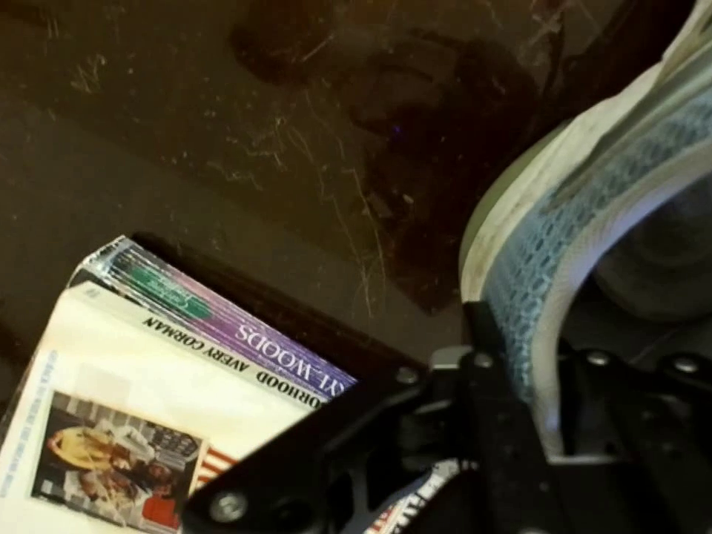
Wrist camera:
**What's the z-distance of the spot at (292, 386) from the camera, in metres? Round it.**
Approx. 0.20 metres

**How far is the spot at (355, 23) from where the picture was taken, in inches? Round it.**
Approx. 8 inches

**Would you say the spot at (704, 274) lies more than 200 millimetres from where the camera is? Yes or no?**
No

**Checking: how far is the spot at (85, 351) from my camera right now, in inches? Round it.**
Approx. 8 inches

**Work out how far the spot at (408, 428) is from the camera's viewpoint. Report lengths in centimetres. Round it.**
Approx. 12 centimetres

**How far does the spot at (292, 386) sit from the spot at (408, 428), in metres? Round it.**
Approx. 0.09 metres

